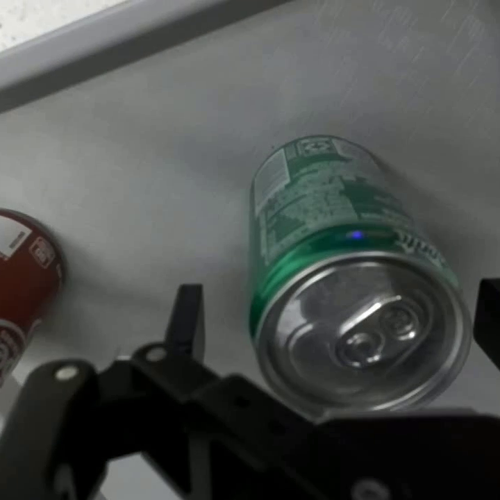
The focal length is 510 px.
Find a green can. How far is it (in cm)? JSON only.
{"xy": [362, 325], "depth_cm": 12.8}
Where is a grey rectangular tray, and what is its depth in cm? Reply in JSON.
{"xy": [105, 130], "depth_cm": 21.0}
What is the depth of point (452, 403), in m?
0.279
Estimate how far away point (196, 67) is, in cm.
19.7
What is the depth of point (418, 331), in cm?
12.8
